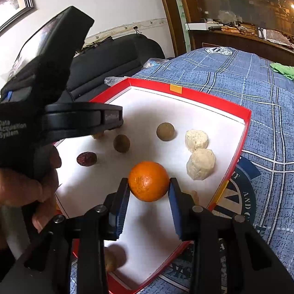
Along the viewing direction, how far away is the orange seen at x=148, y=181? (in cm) about 9.9 centimeters
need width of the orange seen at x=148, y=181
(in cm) about 3.0 centimeters
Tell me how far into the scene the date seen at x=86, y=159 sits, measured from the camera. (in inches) about 6.4 inches
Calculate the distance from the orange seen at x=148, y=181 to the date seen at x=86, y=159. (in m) about 0.101 meters
